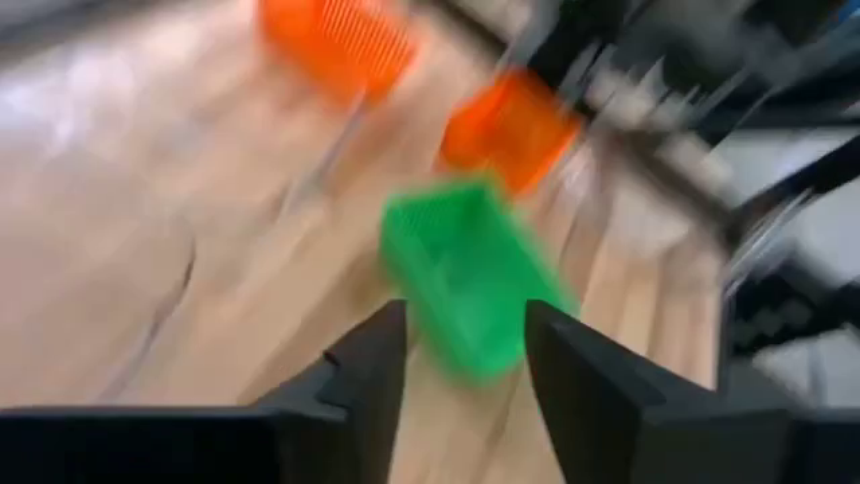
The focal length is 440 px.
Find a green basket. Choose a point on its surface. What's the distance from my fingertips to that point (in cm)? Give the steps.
Where the fingertips would meet: at (473, 321), depth ≈ 11.0 cm
Green basket: at (466, 268), depth ≈ 43.6 cm
Ahead = object depth - fingertip depth = 43.6 - 11.0 = 32.6 cm
Right of the fingertips ≈ 2.4 cm
Down from the fingertips ≈ 0.4 cm
Distance = √(ahead² + right² + down²) = √(32.6² + 2.4² + 0.4²) = 32.7 cm
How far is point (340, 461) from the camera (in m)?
0.050
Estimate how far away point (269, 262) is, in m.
0.358
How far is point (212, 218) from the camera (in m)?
0.357
